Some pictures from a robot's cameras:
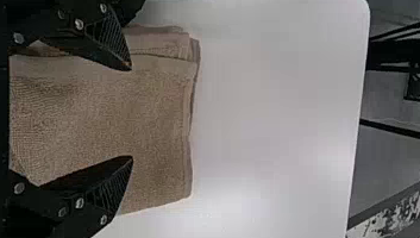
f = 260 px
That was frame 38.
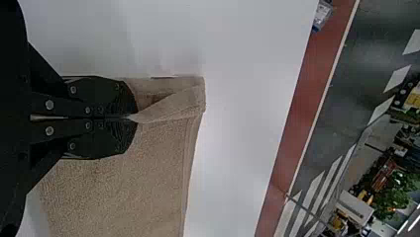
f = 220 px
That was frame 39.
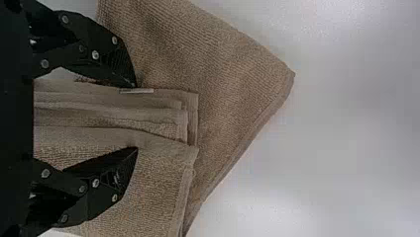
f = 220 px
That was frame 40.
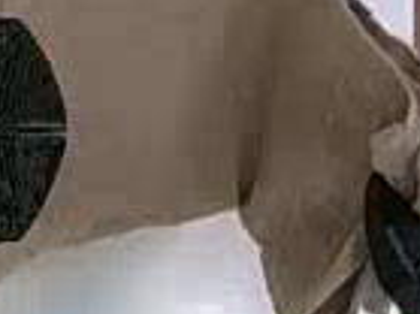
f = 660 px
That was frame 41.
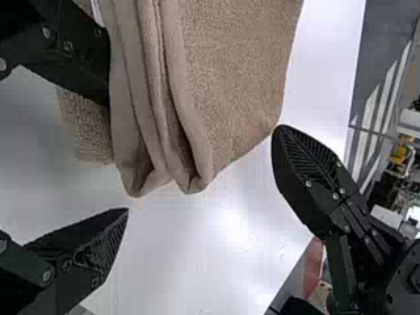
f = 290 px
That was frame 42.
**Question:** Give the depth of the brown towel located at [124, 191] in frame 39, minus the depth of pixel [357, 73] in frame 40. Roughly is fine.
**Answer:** 4cm

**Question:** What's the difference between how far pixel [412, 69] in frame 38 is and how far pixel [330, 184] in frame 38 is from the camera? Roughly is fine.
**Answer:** 79cm

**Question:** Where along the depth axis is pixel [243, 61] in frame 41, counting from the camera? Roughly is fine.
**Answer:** 34cm

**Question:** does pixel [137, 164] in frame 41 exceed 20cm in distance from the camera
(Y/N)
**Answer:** Y

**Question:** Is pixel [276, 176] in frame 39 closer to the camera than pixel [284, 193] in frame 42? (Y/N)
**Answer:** N

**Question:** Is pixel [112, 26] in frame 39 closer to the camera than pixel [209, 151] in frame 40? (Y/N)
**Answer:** Y

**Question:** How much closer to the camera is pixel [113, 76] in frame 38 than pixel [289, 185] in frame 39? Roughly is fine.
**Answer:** 315cm

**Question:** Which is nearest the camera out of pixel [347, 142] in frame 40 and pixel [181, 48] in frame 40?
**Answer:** Pixel [181, 48] in frame 40

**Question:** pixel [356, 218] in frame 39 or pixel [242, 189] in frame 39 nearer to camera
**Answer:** Pixel [242, 189] in frame 39

